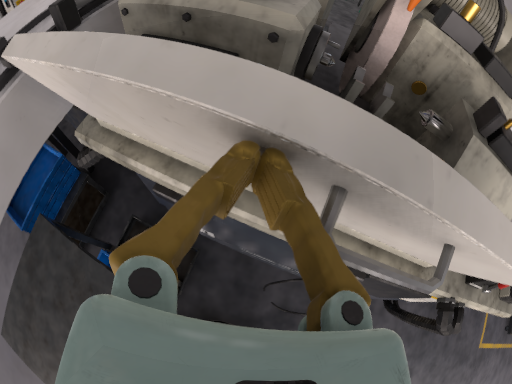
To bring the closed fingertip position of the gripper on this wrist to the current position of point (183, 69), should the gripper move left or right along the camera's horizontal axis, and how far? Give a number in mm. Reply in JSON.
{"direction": "left", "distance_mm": 38}

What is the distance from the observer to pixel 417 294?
47.6cm

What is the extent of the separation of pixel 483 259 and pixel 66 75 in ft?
1.300

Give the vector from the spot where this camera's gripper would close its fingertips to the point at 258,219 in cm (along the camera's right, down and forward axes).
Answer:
(0.4, 6.1, 22.9)

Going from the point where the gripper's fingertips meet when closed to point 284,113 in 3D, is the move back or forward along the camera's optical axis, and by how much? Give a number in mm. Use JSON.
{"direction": "back", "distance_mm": 33}

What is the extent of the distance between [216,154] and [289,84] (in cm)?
12.8

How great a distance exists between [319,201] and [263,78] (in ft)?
0.501

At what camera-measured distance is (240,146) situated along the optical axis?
0.116 m

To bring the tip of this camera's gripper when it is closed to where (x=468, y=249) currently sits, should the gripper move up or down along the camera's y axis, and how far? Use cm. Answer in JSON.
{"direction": "down", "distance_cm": 6.3}

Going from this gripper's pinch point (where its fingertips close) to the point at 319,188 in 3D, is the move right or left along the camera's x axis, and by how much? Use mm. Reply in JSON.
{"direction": "right", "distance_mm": 49}

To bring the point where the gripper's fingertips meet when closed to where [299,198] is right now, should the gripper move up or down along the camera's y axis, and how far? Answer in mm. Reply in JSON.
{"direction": "down", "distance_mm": 20}

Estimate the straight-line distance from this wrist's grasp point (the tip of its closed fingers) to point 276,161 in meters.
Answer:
0.021

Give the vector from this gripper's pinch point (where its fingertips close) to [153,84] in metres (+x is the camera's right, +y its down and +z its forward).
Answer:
(-0.054, -0.040, -0.032)

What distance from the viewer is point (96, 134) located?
0.378 meters

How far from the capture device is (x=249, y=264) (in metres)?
1.217

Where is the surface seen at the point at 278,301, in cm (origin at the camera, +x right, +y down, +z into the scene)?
(12.6, 61.1, 115.8)

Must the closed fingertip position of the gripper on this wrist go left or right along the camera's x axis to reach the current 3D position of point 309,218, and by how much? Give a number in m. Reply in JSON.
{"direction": "right", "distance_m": 0.023}

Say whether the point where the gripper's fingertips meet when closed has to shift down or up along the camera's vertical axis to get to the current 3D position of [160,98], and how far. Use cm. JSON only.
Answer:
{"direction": "up", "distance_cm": 3.7}

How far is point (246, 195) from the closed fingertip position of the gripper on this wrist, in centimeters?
24.1

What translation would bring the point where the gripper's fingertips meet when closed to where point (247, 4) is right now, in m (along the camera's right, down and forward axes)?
(-0.010, -0.201, 0.065)
